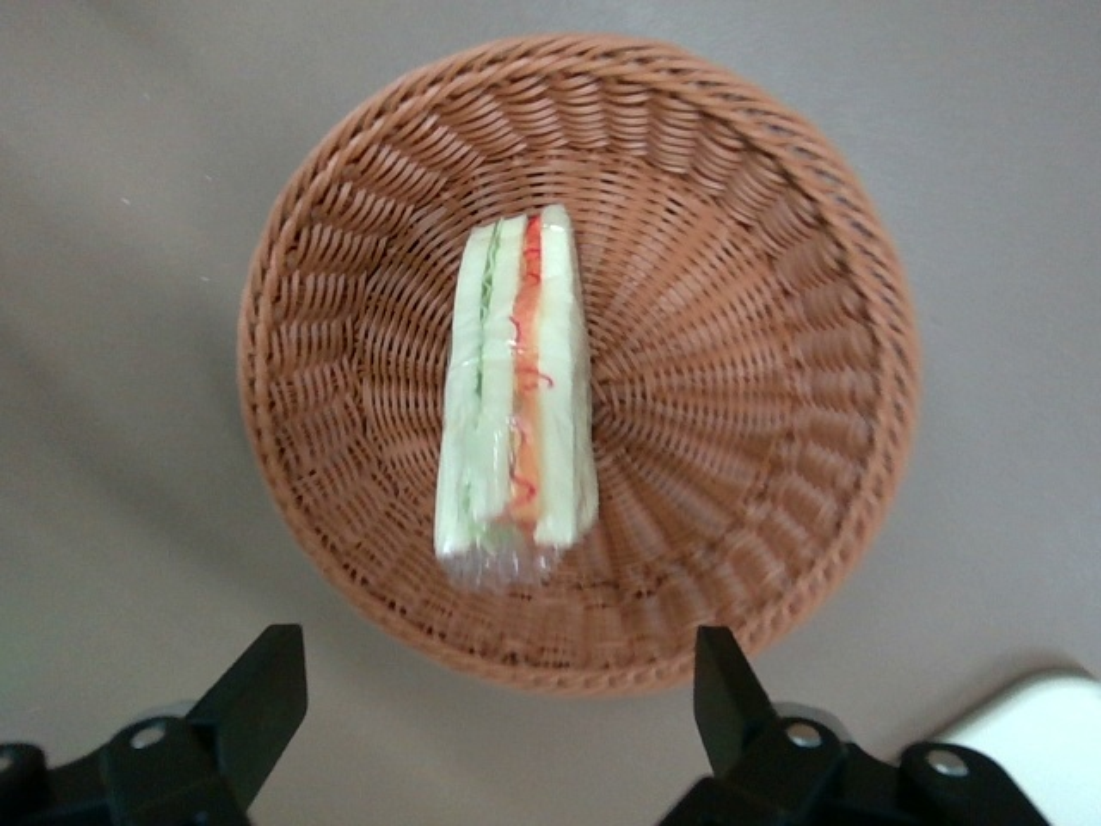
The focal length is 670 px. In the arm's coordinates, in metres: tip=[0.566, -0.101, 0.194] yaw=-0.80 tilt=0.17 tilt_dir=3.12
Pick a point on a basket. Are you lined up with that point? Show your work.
Basket: at (754, 345)
Spot straight below the gripper: (543, 516)
Error right in the picture ≈ 0.086 m
Error up in the picture ≈ 0.042 m
Picture right, in the arm's axes = (cos(yaw), sin(yaw)) = (cos(-0.80), sin(-0.80)) = (0.697, -0.717)
Picture up, in the arm's axes = (-sin(yaw), cos(yaw)) = (0.717, 0.697)
Move = error right × picture right + error up × picture up = 0.086 × (0.697, -0.717) + 0.042 × (0.717, 0.697) = (0.090, -0.032) m
Target = tip + move = (0.566, -0.101) + (0.090, -0.032) = (0.656, -0.133) m
Distance to move = √(0.090² + (-0.032)²) = 0.096 m
Lined up (within 0.02 m)? 0.096 ≥ 0.02, so no
